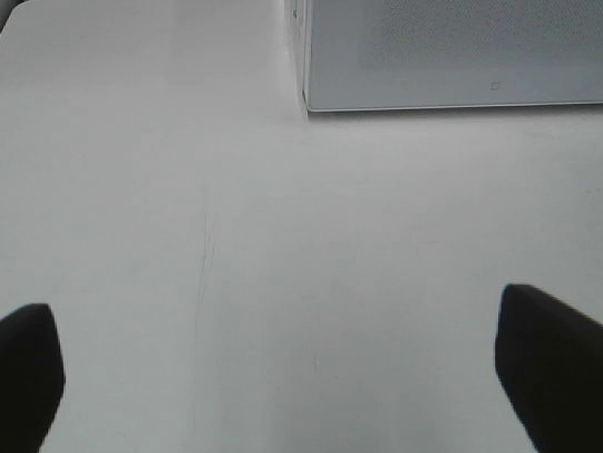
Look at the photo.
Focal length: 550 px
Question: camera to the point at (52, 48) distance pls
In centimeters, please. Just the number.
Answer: 62.5

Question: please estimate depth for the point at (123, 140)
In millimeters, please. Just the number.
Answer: 529

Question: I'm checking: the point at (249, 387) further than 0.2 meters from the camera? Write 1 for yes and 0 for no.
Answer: 1

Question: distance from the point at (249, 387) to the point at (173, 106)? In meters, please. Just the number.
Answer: 0.311

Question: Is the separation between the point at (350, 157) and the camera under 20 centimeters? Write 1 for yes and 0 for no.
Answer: 0

